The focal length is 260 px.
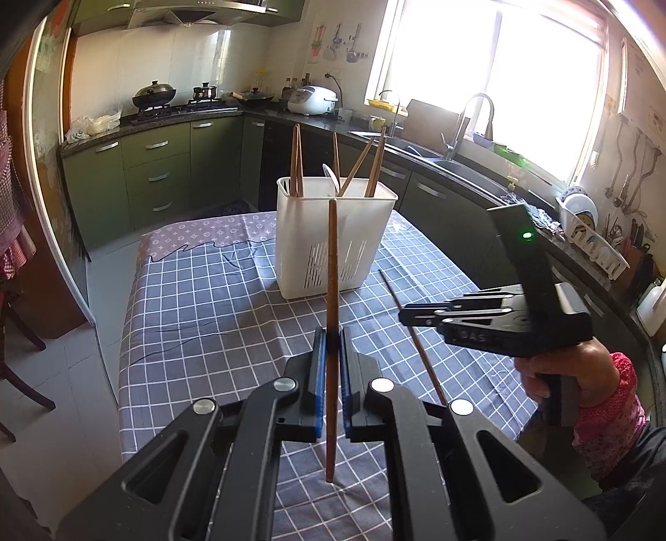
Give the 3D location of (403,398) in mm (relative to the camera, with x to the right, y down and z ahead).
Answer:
(23, 40, 72)

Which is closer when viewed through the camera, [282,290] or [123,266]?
[282,290]

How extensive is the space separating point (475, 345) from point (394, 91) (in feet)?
5.846

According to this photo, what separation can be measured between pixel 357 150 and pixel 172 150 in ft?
3.825

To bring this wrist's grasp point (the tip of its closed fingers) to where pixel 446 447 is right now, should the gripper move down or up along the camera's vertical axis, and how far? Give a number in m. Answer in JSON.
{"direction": "down", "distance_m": 0.018}

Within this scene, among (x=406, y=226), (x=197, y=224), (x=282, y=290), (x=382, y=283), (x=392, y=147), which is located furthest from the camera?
(x=392, y=147)

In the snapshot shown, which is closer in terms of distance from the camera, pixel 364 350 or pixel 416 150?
pixel 364 350

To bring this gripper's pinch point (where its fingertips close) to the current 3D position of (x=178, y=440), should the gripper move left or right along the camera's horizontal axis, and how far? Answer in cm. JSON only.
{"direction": "left", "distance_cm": 4.2}

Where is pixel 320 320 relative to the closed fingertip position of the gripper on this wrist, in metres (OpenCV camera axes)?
(-0.014, 0.029, 0.210)

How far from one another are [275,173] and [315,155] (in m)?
0.391

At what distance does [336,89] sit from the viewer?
152.8 cm

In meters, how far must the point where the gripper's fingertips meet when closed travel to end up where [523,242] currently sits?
0.141

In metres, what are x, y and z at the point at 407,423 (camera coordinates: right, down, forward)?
(0.022, 0.043, 0.062)

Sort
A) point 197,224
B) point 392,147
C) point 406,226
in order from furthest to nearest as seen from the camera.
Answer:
point 392,147, point 406,226, point 197,224

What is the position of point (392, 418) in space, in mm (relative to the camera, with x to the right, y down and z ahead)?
(18, 43, 65)

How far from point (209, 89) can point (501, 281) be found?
6.921 ft

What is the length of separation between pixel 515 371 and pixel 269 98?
2.140 metres

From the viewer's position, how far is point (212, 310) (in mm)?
318

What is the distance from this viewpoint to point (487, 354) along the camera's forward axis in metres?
0.336

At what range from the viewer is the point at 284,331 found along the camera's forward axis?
12.44 inches

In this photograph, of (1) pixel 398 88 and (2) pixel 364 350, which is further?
(1) pixel 398 88

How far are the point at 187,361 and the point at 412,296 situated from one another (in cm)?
34.6

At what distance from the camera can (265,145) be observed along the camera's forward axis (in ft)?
4.726

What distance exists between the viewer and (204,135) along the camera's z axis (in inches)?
53.65

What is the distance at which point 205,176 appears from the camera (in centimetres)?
156.8

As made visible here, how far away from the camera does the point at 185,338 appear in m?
0.275

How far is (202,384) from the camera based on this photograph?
23.8cm
